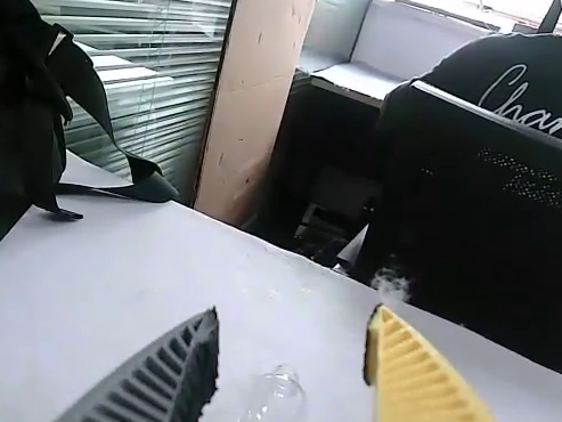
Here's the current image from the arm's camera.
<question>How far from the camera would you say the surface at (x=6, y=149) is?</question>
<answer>~43.1 cm</answer>
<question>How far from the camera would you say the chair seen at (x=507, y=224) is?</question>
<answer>~55.0 cm</answer>
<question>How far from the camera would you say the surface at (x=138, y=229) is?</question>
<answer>~49.1 cm</answer>
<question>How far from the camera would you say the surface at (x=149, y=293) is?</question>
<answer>~41.4 cm</answer>
